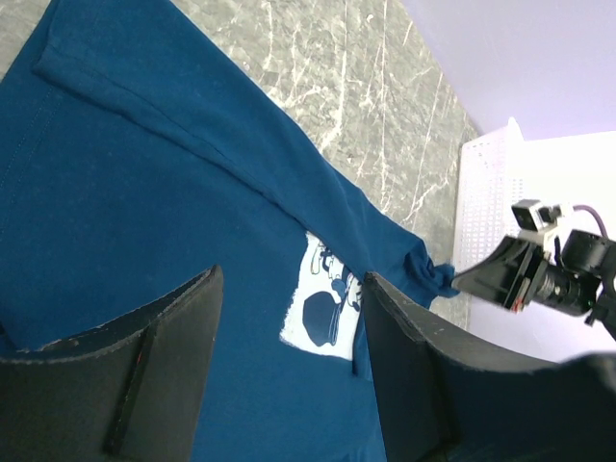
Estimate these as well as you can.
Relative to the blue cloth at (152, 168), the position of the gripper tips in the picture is lower.
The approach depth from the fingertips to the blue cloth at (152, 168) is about 113 mm.
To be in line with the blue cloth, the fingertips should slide 100 mm left.
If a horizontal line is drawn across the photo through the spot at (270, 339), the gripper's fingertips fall above it.
